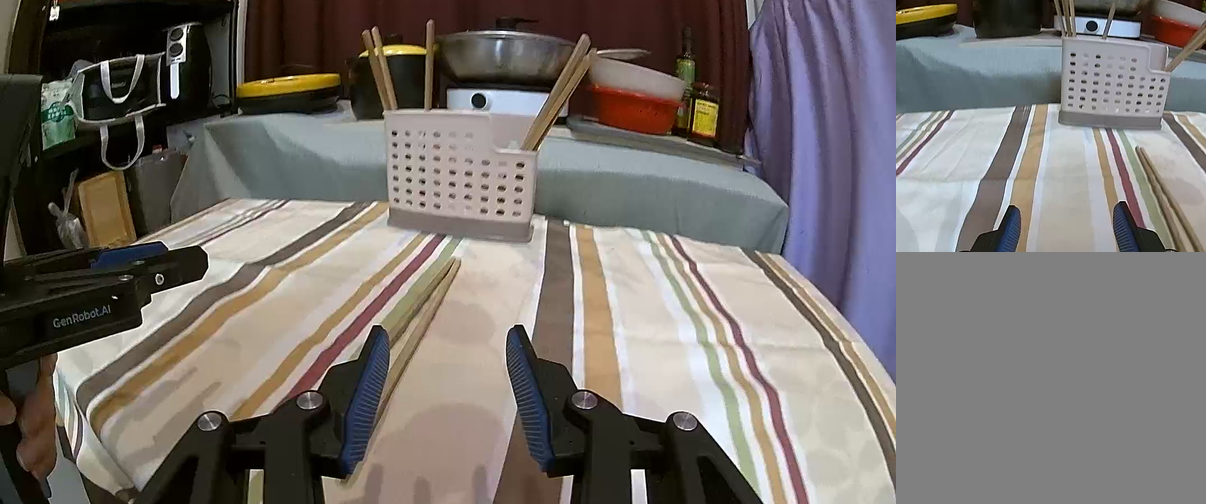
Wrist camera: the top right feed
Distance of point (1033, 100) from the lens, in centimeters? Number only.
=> 55.1
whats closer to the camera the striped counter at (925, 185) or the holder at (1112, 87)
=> striped counter
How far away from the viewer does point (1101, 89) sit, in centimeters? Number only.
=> 37.7
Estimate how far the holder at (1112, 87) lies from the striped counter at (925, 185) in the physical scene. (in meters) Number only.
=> 0.304
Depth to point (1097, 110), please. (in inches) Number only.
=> 15.5
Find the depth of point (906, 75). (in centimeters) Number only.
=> 55.5
